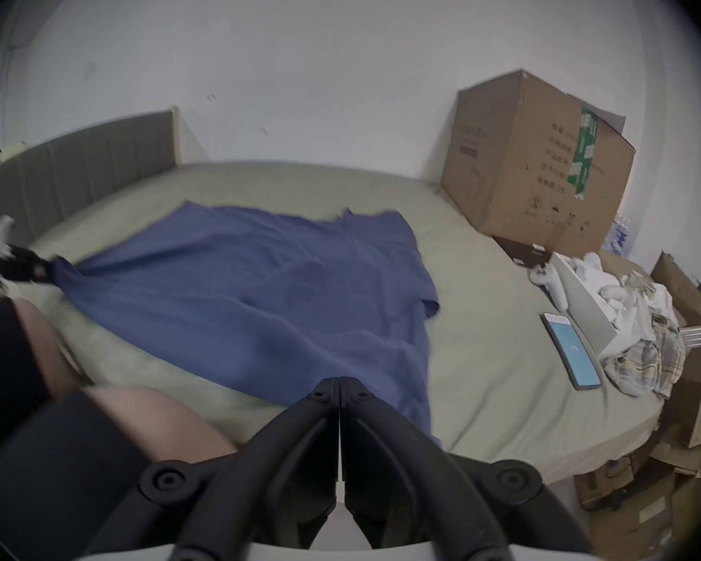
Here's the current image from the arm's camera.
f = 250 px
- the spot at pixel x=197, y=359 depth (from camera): 0.228 metres.
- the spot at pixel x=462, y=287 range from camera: 0.409 metres.
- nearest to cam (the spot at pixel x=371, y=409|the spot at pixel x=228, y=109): The spot at pixel x=371, y=409.
